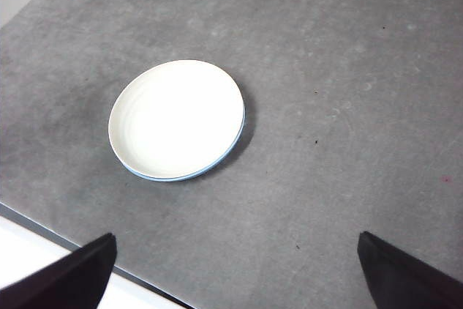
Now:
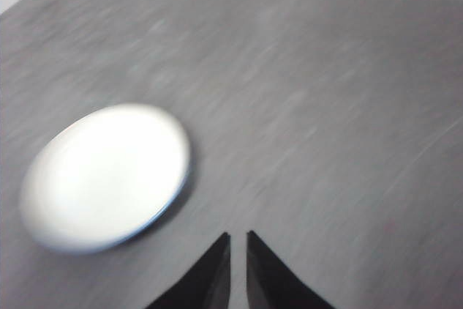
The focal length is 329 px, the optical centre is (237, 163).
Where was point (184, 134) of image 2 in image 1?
[242, 86]
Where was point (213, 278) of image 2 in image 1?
on the gripper
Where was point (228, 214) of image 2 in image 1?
[285, 160]
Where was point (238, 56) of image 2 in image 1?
[294, 7]
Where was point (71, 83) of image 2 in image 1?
[135, 36]
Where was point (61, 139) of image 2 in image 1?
[133, 88]
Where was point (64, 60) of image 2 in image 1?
[126, 13]
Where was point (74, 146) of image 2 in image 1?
[144, 95]
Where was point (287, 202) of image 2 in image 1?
[341, 151]
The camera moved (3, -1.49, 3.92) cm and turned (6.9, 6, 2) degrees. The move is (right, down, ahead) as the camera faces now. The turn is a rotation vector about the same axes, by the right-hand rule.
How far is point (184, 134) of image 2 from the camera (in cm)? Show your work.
Same point in image 1: (242, 86)
Lens distortion: small
Without the rotation = (242, 86) rotated by (-6.9, -6, -2) degrees = (206, 127)
Disparity in x = 206 − 184 = 22 px
Pixels from centre = 206 − 237 = -31 px
Depth = (focal length × move right − pixels from centre × move ahead) ÷ disparity = (329 × 3 − (-31) × 3.92) ÷ 22 = (987 − (-121.52)) ÷ 22 = 1108.52 ÷ 22 = 50.4 cm
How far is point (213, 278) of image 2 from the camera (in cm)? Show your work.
Same point in image 1: it moves with the camera, so can't triangulate
Depth ≈ 8.7 cm
